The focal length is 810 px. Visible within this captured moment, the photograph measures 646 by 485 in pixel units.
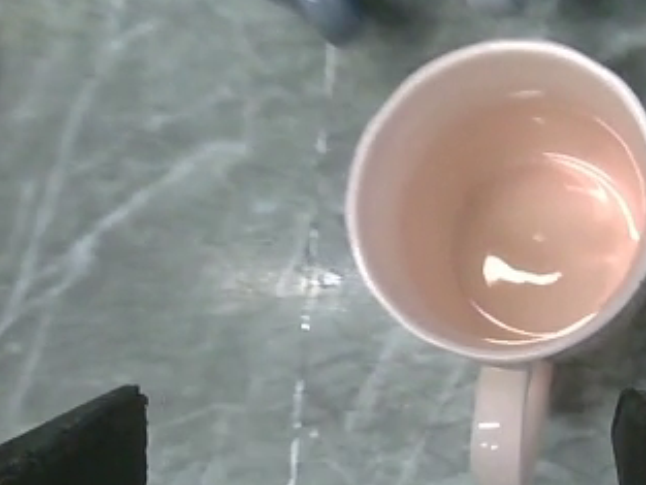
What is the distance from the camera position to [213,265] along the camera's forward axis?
0.351 m

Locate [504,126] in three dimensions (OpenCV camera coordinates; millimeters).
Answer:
(60, -38, 269)

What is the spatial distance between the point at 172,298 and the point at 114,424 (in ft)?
0.731

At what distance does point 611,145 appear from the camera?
0.250 meters

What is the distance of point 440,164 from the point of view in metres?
0.268

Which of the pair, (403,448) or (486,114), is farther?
(403,448)

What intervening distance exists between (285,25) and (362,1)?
1.38 inches

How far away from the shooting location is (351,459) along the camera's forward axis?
312mm

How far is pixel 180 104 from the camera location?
370 millimetres

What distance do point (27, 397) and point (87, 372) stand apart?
3.4 cm

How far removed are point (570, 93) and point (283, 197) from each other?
5.55 inches

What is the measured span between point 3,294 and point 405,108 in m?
0.241

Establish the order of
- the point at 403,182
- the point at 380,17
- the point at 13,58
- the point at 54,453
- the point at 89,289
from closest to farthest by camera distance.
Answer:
the point at 54,453 < the point at 403,182 < the point at 380,17 < the point at 89,289 < the point at 13,58

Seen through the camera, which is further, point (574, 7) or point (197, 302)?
point (197, 302)

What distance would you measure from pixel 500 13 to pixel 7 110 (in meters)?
0.260

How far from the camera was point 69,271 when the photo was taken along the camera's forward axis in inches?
14.94

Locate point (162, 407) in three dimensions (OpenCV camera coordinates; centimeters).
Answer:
(-6.8, 7.1, 34.9)

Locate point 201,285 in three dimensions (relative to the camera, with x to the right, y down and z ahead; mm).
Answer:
(-51, 19, 352)

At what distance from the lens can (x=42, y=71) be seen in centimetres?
40.4

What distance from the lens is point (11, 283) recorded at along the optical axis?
391mm

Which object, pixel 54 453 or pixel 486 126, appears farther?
pixel 486 126

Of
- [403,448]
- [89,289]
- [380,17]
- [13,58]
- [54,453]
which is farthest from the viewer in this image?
[13,58]

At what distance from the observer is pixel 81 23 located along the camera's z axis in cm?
40.0
